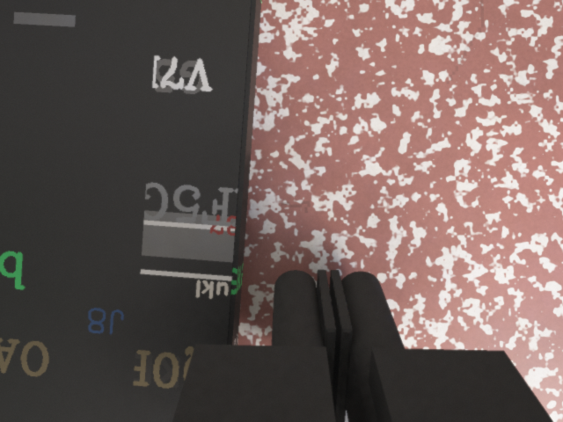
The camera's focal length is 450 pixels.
Is the point at (202, 77) more than 20 centimeters from where the picture was taken? Answer: No.
Is the point at (132, 3) more than 4 centimeters from where the picture was taken? Answer: Yes.
Is the book at (71, 202) more than 20 centimeters from where the picture was taken? Answer: No.
Is the point at (430, 235) more than 6 centimeters from where the picture was taken? Answer: Yes.
Is the point at (478, 127) more than 20 centimeters from where the picture was taken? Answer: No.
Is the point at (194, 247) more than 6.7 centimeters from where the picture was taken? Answer: Yes.
